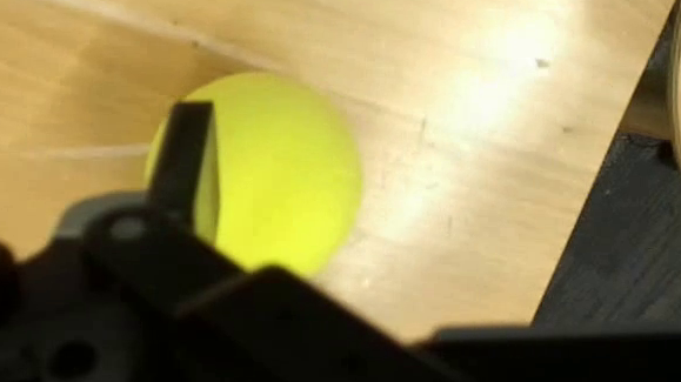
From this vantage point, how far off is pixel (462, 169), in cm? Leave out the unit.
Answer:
28.8
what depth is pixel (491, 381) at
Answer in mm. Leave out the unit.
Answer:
80
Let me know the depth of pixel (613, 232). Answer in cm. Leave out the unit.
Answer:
140.1
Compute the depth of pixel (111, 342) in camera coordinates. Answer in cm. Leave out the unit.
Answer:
11.6
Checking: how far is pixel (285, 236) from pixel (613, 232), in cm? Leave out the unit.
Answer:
126.6
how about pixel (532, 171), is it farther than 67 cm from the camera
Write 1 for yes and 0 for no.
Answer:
0
